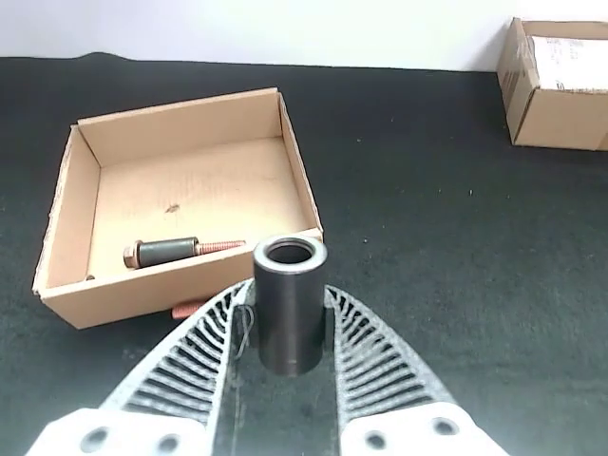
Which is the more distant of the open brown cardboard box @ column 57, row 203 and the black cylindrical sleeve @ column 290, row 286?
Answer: The open brown cardboard box.
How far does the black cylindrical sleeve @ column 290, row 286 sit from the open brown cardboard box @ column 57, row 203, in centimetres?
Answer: 22.1 cm.
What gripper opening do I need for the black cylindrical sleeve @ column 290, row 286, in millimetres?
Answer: 18 mm.
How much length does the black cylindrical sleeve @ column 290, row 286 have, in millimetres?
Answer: 40 mm.
